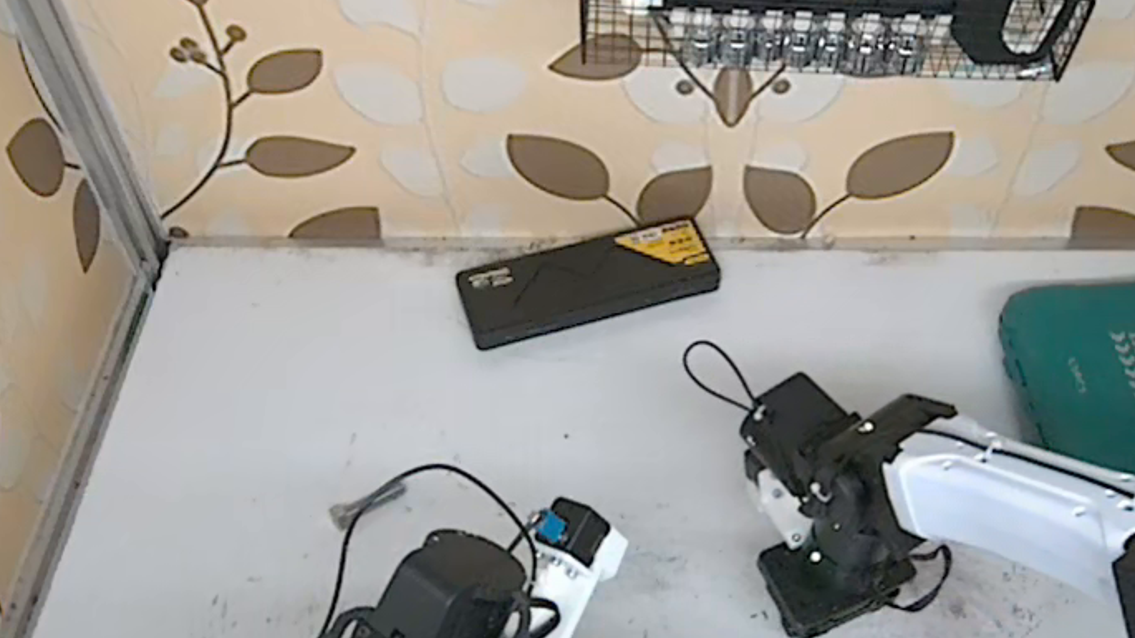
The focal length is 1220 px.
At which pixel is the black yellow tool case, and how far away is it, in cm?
(550, 289), 117.0 cm
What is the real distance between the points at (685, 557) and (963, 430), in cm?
36.6
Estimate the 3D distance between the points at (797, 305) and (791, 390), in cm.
36.4
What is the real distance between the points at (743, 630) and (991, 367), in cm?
36.2
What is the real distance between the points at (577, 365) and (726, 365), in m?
0.353
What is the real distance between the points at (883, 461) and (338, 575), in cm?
30.9
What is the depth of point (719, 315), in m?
1.185
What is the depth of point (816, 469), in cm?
75.5
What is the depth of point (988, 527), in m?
0.654
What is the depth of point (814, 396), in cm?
82.0
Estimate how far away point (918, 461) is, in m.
0.691
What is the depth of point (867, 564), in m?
0.817
